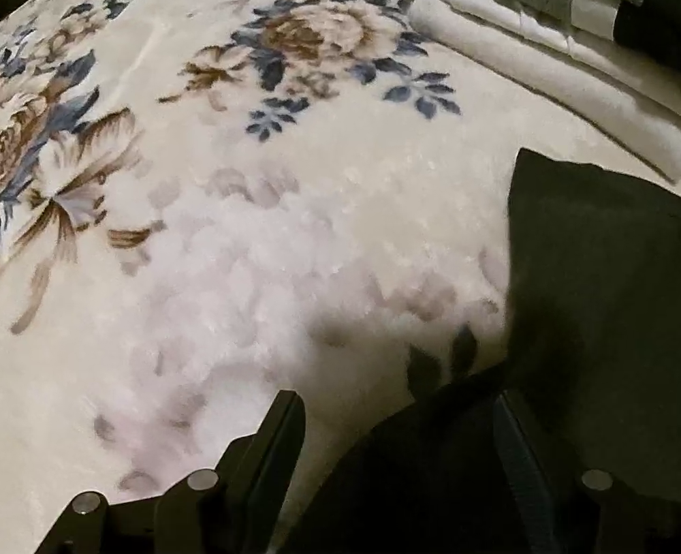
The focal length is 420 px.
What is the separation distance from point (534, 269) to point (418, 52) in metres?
0.179

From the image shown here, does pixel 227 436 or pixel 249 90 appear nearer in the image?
pixel 227 436

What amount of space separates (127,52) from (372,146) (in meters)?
0.219

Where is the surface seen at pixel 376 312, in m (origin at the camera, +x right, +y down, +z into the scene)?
(0.016, 0.016, 0.180)

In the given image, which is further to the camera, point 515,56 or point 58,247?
point 515,56

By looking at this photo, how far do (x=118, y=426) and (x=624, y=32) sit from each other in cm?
33.8

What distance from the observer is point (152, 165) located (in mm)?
207

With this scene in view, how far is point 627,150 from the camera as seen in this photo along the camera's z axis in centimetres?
23.8

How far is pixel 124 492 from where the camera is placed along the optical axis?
142mm

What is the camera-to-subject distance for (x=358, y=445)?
154 millimetres

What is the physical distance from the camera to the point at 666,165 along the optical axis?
0.220 metres

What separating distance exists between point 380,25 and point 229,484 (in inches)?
12.14

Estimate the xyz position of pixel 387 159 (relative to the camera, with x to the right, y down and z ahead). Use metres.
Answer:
(0.024, -0.063, 0.214)

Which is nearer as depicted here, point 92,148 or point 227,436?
point 227,436

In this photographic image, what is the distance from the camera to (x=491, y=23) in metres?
0.242

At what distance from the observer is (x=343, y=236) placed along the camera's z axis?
19.4 cm

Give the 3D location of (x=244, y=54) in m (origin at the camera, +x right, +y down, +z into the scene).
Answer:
(-0.070, -0.150, 0.248)

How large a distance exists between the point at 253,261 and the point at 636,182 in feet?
0.775

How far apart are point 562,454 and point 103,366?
181 mm

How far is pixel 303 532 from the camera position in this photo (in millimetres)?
137

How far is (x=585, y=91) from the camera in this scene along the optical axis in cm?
22.7
